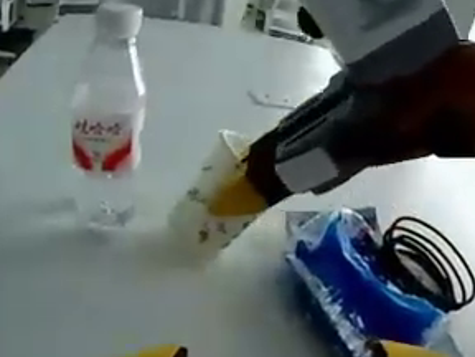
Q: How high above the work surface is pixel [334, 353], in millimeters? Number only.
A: 0
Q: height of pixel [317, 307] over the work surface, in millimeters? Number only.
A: 17
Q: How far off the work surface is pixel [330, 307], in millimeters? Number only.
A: 22
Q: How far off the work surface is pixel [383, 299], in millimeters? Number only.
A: 37
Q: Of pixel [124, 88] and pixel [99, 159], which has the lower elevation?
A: pixel [99, 159]
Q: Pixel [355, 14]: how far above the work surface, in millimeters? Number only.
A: 206
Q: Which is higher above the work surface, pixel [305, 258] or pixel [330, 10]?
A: pixel [330, 10]
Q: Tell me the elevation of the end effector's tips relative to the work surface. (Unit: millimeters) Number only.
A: 103
